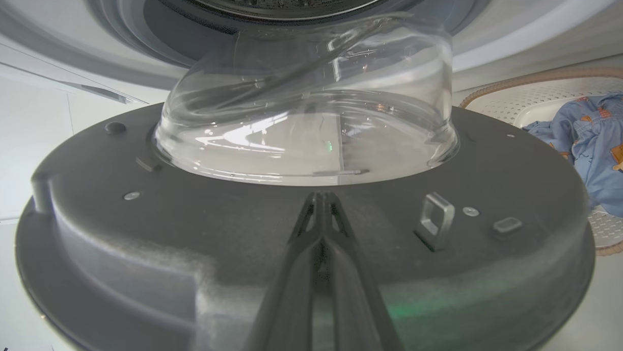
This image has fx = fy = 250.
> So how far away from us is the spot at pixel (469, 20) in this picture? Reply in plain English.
The camera is 220 millimeters from the spot at pixel (469, 20).
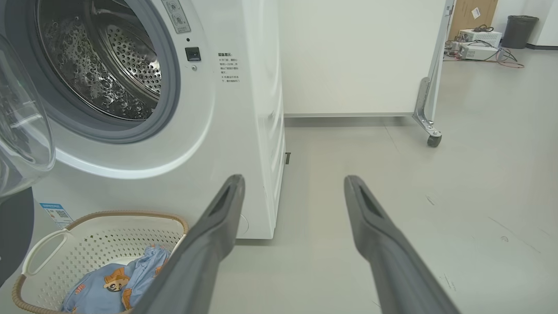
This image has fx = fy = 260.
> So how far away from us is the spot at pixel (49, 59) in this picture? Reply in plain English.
The camera is 499 millimeters from the spot at pixel (49, 59).
